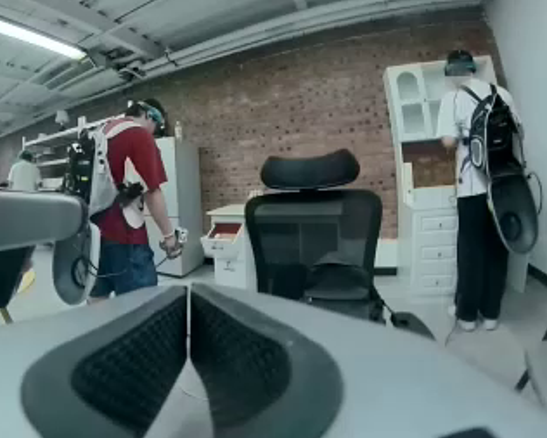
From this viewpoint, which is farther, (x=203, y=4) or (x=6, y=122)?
(x=6, y=122)

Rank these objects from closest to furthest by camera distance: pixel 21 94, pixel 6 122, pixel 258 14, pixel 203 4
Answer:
pixel 203 4, pixel 258 14, pixel 21 94, pixel 6 122

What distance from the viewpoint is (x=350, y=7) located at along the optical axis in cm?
189.8

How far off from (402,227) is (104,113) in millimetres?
4091

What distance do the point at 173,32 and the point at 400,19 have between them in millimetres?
2465

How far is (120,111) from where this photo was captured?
3.10m

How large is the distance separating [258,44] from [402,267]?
2.57 meters

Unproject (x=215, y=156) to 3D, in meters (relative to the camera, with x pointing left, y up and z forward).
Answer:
(0.638, 0.697, 2.861)

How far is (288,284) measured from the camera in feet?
3.45

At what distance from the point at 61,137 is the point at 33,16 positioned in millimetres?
1898

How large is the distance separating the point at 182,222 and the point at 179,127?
1049mm

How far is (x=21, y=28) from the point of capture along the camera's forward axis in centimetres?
107.3

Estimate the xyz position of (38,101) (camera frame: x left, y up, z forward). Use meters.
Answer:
(4.203, 2.028, 3.158)

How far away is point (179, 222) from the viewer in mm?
2536

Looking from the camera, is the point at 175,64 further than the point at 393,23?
Yes

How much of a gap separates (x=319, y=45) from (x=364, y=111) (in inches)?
31.96

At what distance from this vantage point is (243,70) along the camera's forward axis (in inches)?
102.17

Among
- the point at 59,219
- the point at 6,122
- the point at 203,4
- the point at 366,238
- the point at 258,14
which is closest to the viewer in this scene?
the point at 59,219

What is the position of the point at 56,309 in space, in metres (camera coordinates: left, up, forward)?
(1.741, -0.881, 1.733)

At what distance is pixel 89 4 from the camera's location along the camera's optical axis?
146.0 cm

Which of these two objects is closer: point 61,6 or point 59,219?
point 59,219

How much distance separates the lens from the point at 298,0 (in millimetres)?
1980

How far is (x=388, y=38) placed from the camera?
221.6cm
